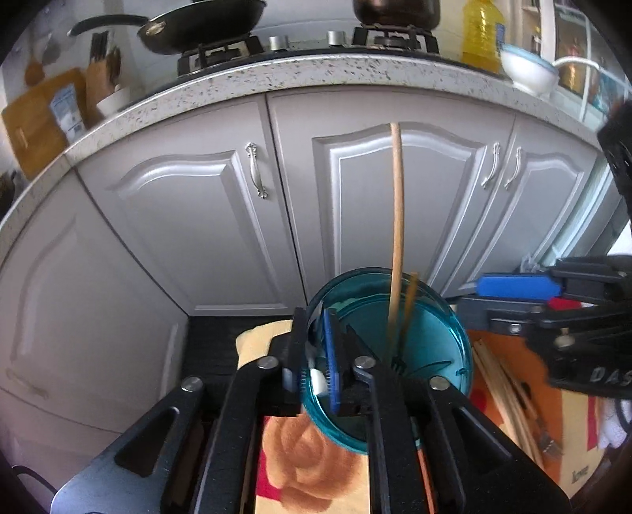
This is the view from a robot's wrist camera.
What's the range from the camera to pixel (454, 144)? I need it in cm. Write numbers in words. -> thirty-four centimetres
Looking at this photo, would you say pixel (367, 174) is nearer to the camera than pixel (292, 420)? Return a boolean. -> false
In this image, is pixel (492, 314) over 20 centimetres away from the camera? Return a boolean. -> false
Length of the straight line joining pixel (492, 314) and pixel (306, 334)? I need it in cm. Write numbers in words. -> nine centimetres
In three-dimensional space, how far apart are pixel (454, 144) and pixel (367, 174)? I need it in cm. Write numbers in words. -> seventeen centimetres
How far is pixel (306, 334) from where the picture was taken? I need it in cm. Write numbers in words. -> ten centimetres
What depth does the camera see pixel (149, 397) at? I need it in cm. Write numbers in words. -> fifty centimetres
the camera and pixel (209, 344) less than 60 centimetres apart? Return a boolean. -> false
